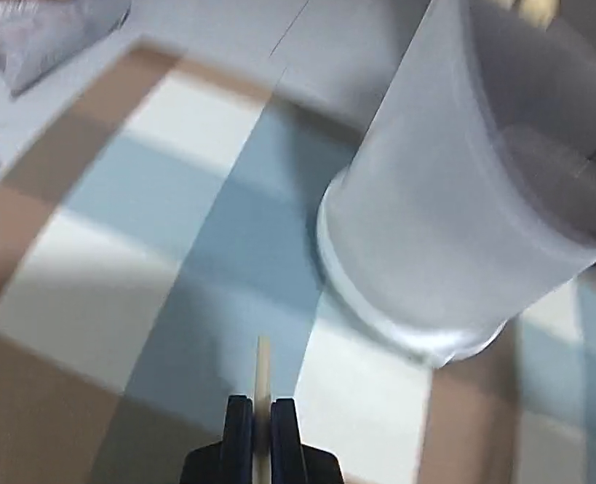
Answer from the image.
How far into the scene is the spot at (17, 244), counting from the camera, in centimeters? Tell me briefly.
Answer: The scene depth at the spot at (17, 244) is 16.4 centimetres.
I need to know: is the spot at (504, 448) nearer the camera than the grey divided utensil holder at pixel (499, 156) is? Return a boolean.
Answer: false
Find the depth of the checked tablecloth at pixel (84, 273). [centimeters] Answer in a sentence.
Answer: The depth of the checked tablecloth at pixel (84, 273) is 16.9 centimetres.
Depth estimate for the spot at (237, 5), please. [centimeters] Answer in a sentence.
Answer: In camera coordinates, the spot at (237, 5) has a depth of 118.8 centimetres.
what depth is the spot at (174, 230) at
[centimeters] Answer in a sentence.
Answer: Seen from the camera, the spot at (174, 230) lies at a depth of 19.6 centimetres.
